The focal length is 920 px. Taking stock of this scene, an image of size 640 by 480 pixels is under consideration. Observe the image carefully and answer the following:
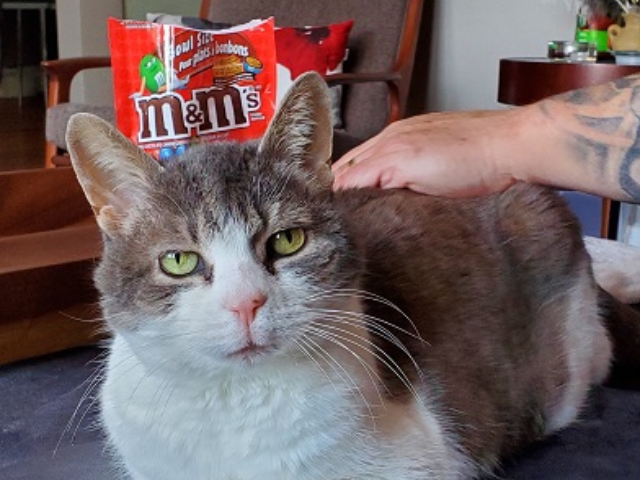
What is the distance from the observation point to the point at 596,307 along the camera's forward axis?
993mm

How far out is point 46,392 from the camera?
3.18 feet

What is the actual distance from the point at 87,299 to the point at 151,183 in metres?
0.35

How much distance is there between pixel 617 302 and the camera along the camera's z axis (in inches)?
41.3

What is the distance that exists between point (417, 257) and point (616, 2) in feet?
5.54

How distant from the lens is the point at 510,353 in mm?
892

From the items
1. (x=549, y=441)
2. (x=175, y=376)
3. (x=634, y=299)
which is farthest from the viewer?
(x=634, y=299)

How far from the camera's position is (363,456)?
72 cm

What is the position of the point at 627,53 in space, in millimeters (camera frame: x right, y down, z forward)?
(744, -452, 2185)

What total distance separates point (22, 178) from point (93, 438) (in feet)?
2.01

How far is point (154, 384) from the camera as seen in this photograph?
29.1 inches

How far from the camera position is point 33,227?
1401 millimetres

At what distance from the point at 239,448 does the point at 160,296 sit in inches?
5.1

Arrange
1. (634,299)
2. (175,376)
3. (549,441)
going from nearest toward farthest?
(175,376) → (549,441) → (634,299)

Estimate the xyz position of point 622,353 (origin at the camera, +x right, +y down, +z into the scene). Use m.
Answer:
(0.35, 0.13, 1.04)

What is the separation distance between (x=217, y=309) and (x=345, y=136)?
1698 mm

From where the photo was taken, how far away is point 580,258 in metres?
1.00

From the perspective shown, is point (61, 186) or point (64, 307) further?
point (61, 186)

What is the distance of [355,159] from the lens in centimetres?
99

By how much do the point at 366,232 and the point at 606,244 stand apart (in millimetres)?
681

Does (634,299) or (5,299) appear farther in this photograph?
(634,299)

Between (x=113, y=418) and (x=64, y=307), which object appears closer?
(x=113, y=418)

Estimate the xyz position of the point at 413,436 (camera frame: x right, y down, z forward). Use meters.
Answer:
(0.08, 0.16, 0.75)
